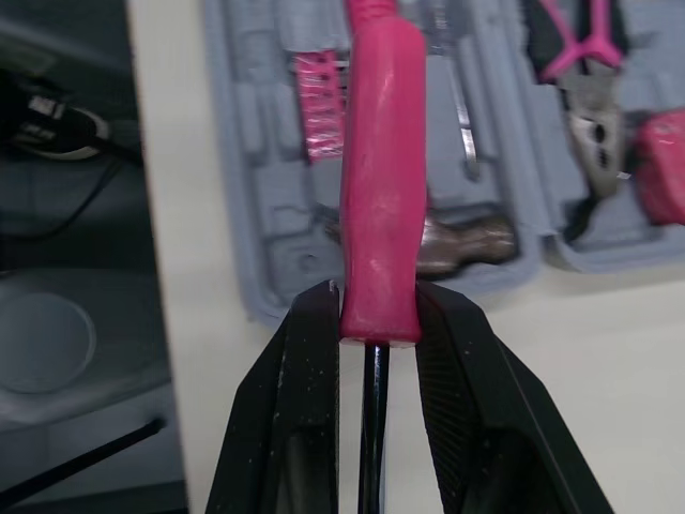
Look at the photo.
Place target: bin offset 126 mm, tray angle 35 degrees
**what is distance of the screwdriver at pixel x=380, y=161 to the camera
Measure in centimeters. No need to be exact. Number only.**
10

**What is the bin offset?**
126 mm

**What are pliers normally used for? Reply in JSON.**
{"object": "pliers", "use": "gripping, bending or cutting things such as wire"}

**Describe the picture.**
A black gripper holds a pink-handled tool with a slim shaft above a pale surface, with an open grey case of mostly pink tools behind it.

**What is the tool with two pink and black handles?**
It is a pair of pliers.

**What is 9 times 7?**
63

